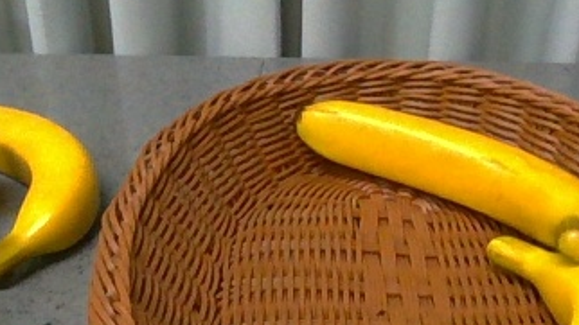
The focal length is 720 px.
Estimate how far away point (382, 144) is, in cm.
39.3
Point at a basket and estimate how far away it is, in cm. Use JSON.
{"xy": [297, 311], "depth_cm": 32.4}
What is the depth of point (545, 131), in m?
0.39
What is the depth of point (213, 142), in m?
0.37
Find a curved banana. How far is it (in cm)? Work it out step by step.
Pixel: (434, 157)
Edges: (443, 196), (470, 131)
Size in pixels = sqrt((470 - 443)**2 + (196 - 131)**2) = 70 px
True size ~ 3.8 cm
Depth = focal length * true size / size in pixels = 720 * 3.8 / 70 = 39.1 cm
